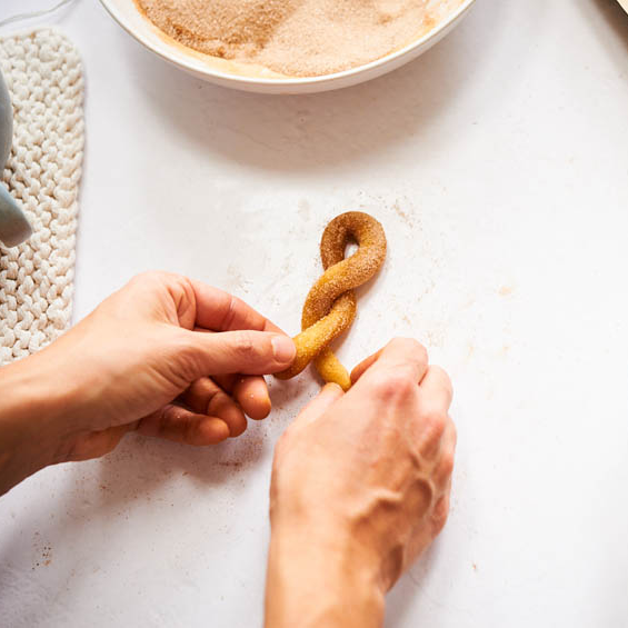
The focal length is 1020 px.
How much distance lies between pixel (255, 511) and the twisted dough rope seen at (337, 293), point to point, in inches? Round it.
About 5 inches
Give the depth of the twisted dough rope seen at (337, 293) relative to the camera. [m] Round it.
About 0.55 metres
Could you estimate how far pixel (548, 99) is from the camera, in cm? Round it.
About 59 centimetres
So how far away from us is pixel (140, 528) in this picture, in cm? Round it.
About 53 centimetres
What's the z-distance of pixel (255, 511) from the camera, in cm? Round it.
About 53 centimetres
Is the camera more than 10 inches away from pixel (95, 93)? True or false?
True
